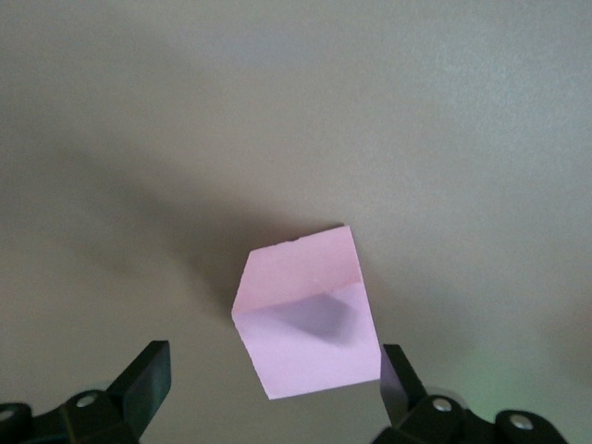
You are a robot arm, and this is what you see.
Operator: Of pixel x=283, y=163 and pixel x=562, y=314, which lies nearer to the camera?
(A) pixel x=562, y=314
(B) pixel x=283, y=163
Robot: (B) pixel x=283, y=163
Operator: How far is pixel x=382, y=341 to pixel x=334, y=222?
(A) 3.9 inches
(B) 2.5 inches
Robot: (A) 3.9 inches
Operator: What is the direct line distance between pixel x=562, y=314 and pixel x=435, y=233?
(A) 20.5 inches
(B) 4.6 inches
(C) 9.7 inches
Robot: (B) 4.6 inches
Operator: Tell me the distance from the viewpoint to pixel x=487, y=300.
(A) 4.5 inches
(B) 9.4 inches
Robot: (B) 9.4 inches
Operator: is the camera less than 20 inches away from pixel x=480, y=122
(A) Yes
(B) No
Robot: (A) Yes
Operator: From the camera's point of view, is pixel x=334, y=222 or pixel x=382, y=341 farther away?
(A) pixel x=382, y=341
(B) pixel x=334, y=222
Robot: (A) pixel x=382, y=341
